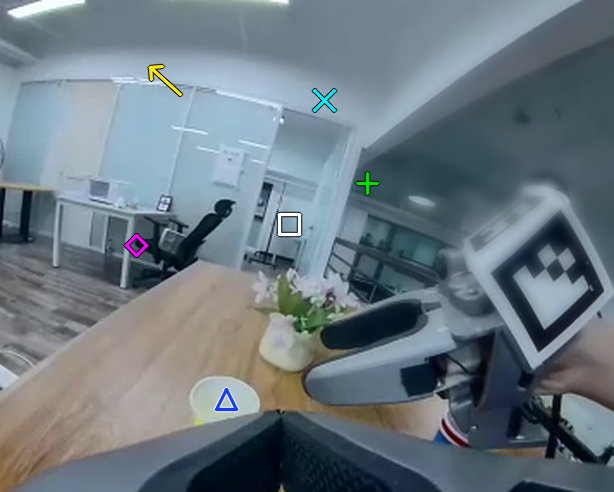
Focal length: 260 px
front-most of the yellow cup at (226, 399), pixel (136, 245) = the yellow cup at (226, 399)
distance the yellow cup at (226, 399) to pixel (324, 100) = 3.62 metres
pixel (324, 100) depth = 3.22 metres
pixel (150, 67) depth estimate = 2.88 metres
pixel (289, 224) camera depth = 4.95 metres
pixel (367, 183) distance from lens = 5.92 metres
